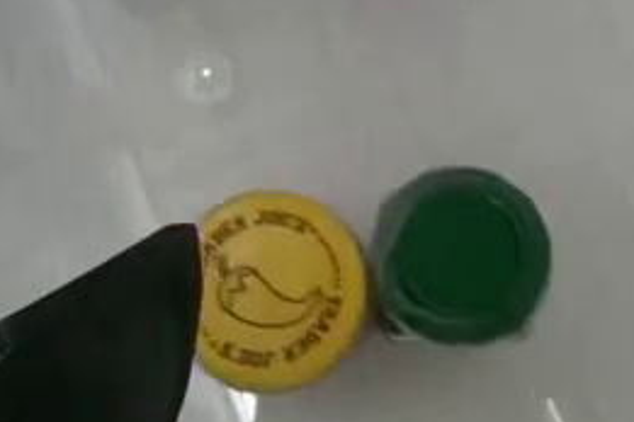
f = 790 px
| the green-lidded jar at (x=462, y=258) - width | 4.6 centimetres. |
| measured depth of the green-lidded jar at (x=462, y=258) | 19.6 centimetres. |
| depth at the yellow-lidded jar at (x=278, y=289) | 19.4 centimetres. |
